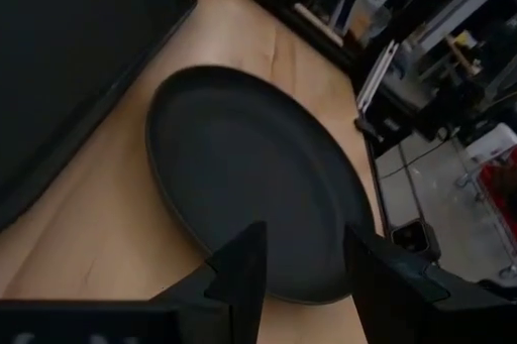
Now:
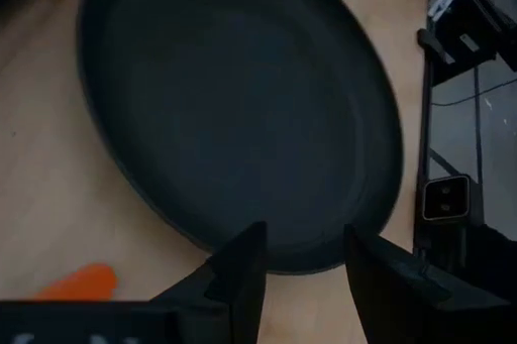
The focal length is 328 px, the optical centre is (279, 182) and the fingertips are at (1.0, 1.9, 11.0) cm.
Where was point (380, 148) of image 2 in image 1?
[353, 207]
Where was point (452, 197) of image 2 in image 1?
[414, 239]
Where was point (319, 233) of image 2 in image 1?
[321, 276]
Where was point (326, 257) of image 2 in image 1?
[329, 293]
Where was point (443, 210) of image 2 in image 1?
[410, 249]
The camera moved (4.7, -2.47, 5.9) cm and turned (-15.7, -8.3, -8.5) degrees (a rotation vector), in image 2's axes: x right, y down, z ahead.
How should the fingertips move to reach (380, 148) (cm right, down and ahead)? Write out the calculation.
Same point in image 1: (353, 207)
Lens distortion: small
Corrected for the turn = (353, 207) rotated by (15.7, 8.3, 8.5) degrees = (408, 131)
Parallax in x = 408 − 380 = 28 px
Pixels from centre = 408 − 279 = 129 px
Depth = (focal length × move right − pixels from centre × move ahead) / parallax = (328 × 4.7 − 129 × 5.9) / 28 = (1541.6 − 761.1) / 28 = 780.5 / 28 = 27.9 cm
Right of the camera = (x − centre x) × depth / focal length = (380 − 279) × 27.9 / 328 = 8.6 cm
Down from the camera = (y − centre y) × depth / focal length = (148 − 182) × 27.9 / 328 = -2.9 cm
From the fingertips = (right, down, depth) − fingertips = (8.6, -2.9, 27.9) − (1.0, 1.9, 11.0) = (7.6, -4.8, 16.9) cm
Between the fingers? no
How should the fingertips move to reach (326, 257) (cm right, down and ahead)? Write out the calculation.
Same point in image 1: (329, 293)
Lens distortion: small
Corrected for the turn = (329, 293) rotated by (15.7, 8.3, 8.5) degrees = (365, 210)
Parallax in y = 210 − 257 = -47 px
Pixels from centre = 210 − 182 = 28 px
Depth = (focal length × move down − pixels from centre × move ahead) / parallax = (328 × (-2.47) − 28 × 5.9) / (-47) = (-810.16 − 165.2) / (-47) = -975.36 / (-47) = 20.8 cm
Right of the camera = (x − centre x) × depth / focal length = (326 − 279) × 20.8 / 328 = 3.0 cm
Down from the camera = (y − centre y) × depth / focal length = (257 − 182) × 20.8 / 328 = 4.8 cm
From the fingertips = (right, down, depth) − fingertips = (3.0, 4.8, 20.8) − (1.0, 1.9, 11.0) = (2.0, 2.9, 9.8) cm
Between the fingers? no
